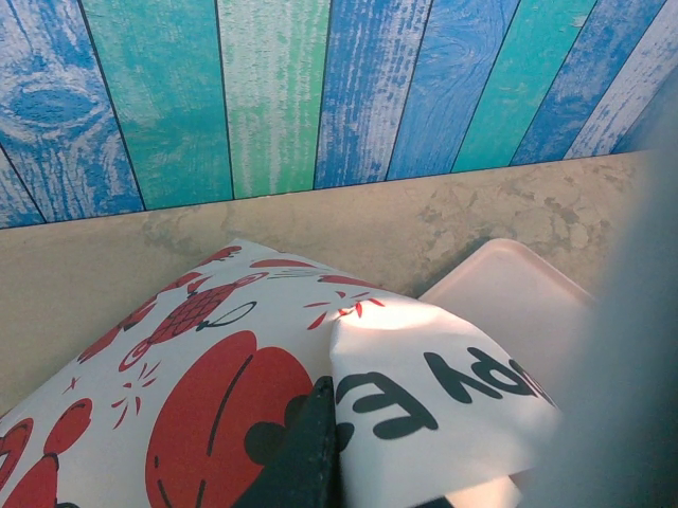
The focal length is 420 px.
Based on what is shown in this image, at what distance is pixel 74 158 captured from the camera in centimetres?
37.9

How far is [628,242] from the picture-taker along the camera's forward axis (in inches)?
19.36

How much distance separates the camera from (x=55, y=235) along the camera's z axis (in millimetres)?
393

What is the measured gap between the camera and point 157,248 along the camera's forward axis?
401 millimetres

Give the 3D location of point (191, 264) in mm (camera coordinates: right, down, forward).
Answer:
(-143, 9, 395)

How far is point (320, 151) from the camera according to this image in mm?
462

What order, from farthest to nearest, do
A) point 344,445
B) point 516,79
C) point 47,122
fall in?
point 516,79 → point 47,122 → point 344,445

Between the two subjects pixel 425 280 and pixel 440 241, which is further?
pixel 440 241

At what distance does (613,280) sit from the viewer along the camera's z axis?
0.45 meters

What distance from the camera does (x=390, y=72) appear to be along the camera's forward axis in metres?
0.41

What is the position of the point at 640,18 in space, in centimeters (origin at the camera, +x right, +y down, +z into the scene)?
(33.3, -26.3, 45.5)

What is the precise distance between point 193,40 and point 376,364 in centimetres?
34.4

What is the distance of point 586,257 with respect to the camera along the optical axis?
0.47 meters

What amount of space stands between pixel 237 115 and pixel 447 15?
8.66 inches

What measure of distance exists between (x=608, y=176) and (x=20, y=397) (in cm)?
70.3

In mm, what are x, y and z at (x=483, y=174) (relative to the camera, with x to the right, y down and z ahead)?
(186, -105, 539)

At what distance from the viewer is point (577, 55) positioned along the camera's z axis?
46.8 cm

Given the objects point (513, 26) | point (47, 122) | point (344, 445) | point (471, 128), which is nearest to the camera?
point (344, 445)

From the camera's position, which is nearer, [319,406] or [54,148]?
[319,406]

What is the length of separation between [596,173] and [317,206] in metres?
0.41

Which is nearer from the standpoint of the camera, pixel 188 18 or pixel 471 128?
pixel 188 18

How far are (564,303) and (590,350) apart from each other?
0.179ft

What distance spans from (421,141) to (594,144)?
11.75 inches
